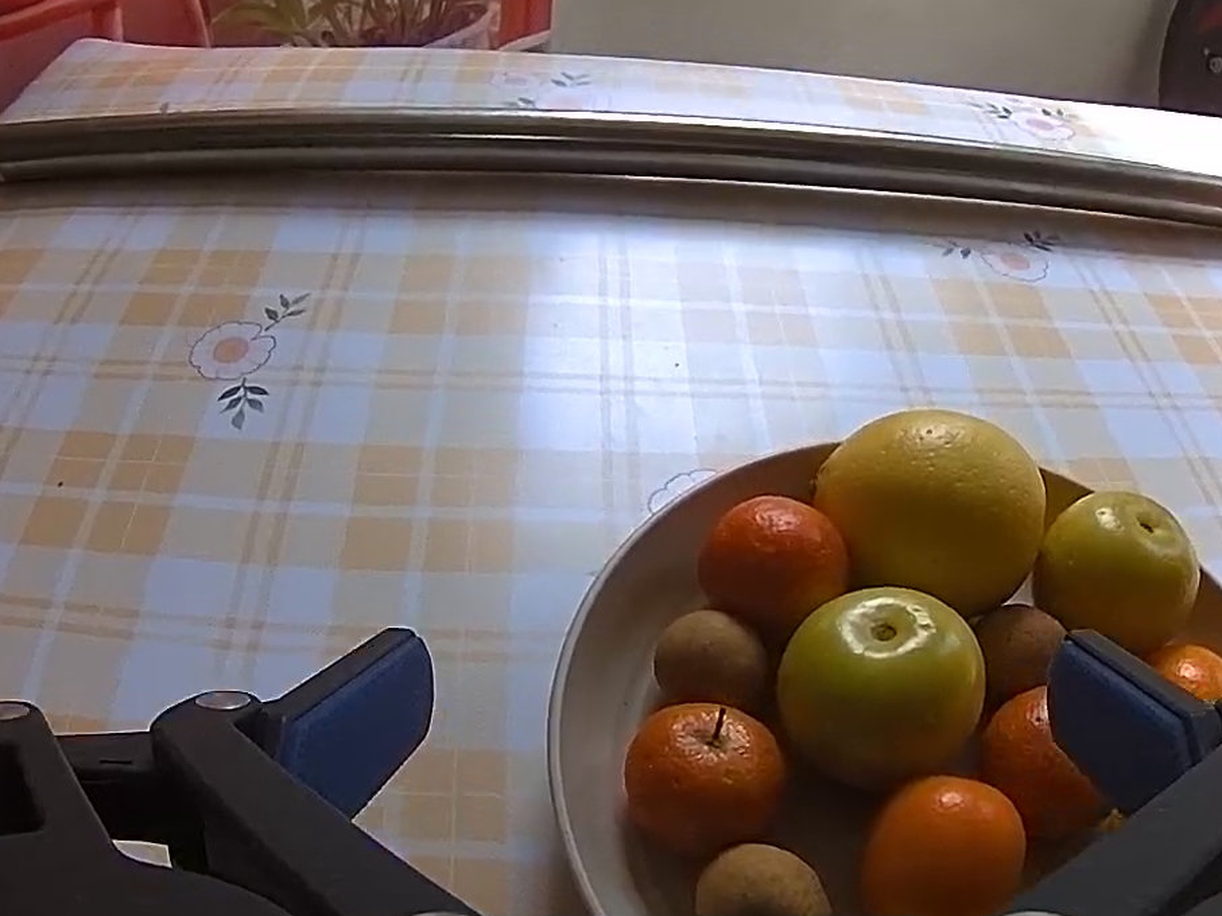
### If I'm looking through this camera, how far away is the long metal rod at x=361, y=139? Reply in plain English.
40.1 centimeters or so.

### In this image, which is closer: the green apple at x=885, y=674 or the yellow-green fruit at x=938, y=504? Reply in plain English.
The green apple, I think.

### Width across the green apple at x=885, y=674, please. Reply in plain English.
Roughly 4.7 centimeters.

